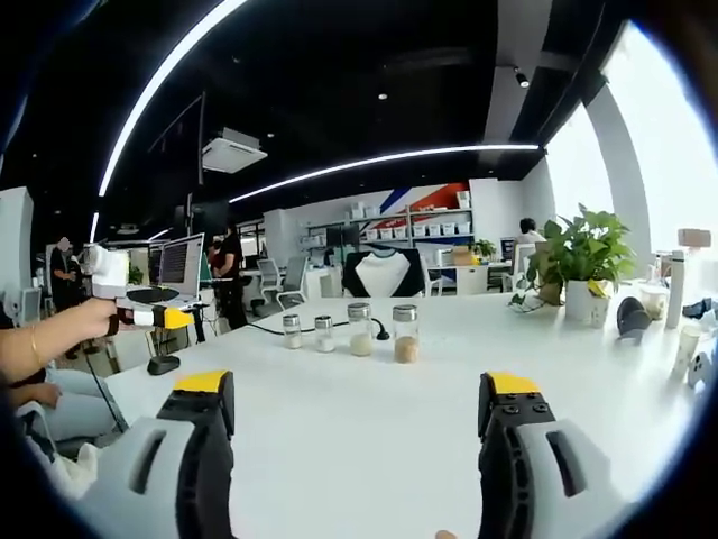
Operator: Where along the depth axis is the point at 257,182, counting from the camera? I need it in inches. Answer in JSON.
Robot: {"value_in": 177.8}
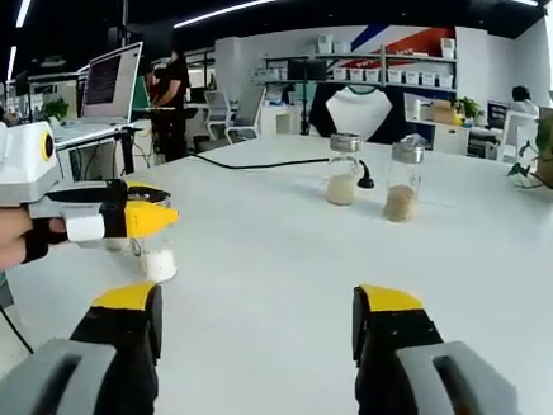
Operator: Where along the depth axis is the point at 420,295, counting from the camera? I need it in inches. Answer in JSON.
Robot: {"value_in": 9.6}
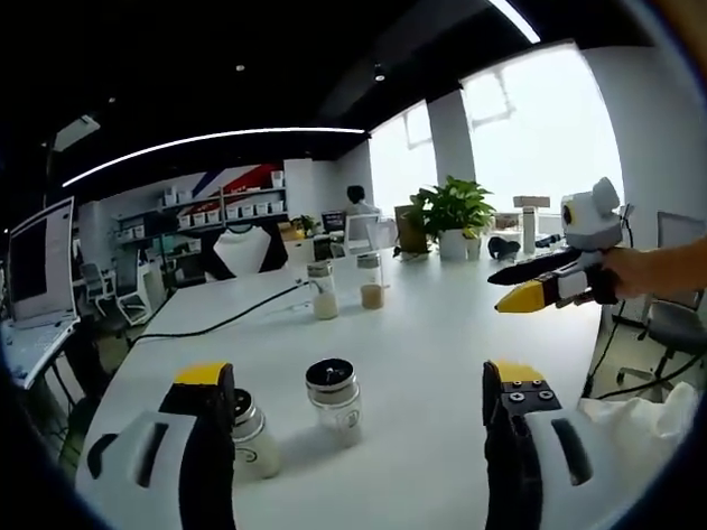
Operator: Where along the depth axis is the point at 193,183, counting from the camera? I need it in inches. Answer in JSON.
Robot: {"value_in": 161.7}
